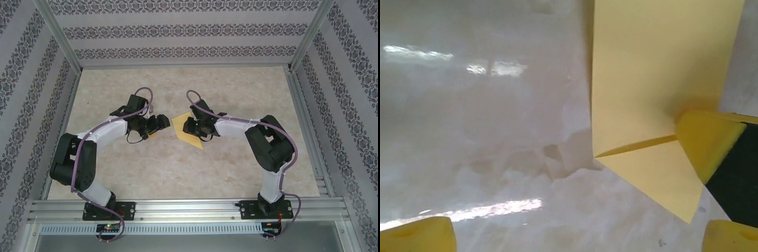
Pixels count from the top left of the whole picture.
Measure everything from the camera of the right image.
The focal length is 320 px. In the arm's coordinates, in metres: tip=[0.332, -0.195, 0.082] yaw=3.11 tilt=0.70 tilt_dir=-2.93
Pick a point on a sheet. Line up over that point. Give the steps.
Sheet: at (663, 50)
Spot straight below the gripper: (484, 158)
Offset right in the image: about 0.094 m
Offset up in the image: about 0.045 m
Image right, in the arm's axes = (cos(yaw), sin(yaw)) = (cos(3.11), sin(3.11)) = (-1.000, 0.032)
Image up, in the arm's axes = (-sin(yaw), cos(yaw)) = (-0.032, -1.000)
Move = offset right * image right + offset up * image up = 0.094 * (-1.000, 0.032) + 0.045 * (-0.032, -1.000) = (-0.095, -0.042) m
Goal = tip + move = (0.332, -0.195) + (-0.095, -0.042) = (0.237, -0.237) m
Length of the move = sqrt((-0.095)^2 + (-0.042)^2) = 0.104 m
Lined up before the move (within 0.02 m)? 0.104 >= 0.02, so no
